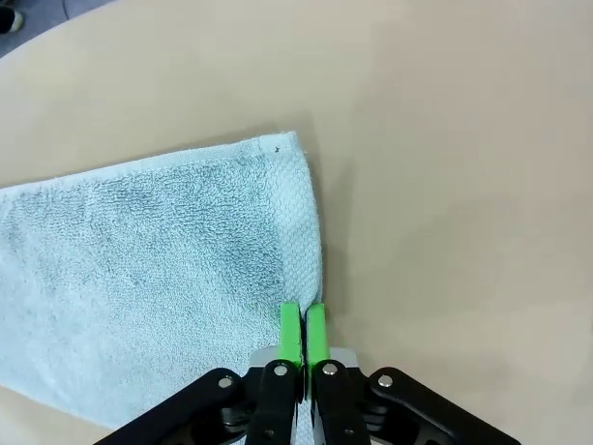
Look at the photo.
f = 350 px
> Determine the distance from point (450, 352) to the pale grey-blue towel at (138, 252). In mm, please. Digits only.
163
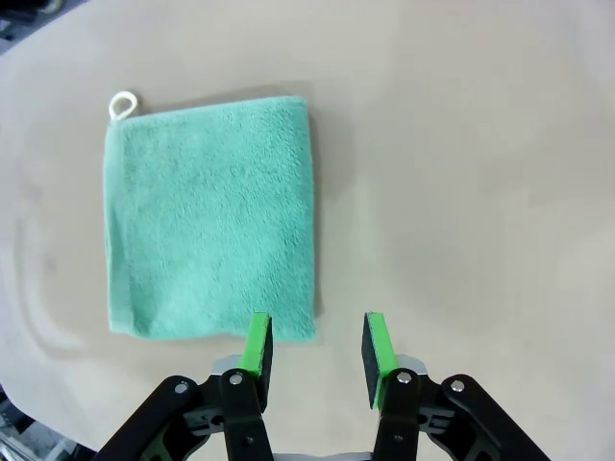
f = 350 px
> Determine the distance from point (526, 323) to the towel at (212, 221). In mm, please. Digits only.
260
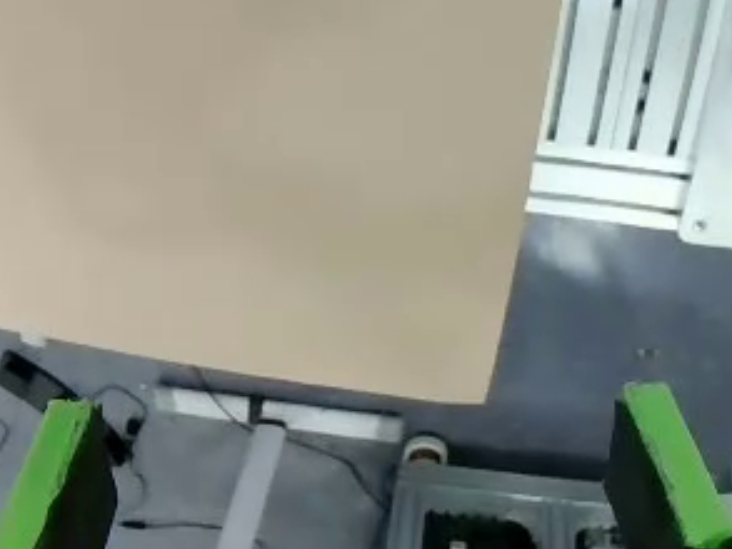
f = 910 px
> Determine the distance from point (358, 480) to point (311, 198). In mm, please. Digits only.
1524
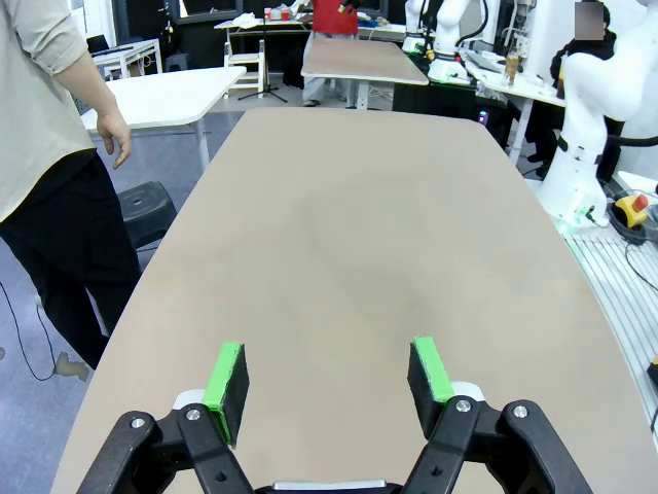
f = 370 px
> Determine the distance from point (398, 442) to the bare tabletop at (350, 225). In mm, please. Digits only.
304
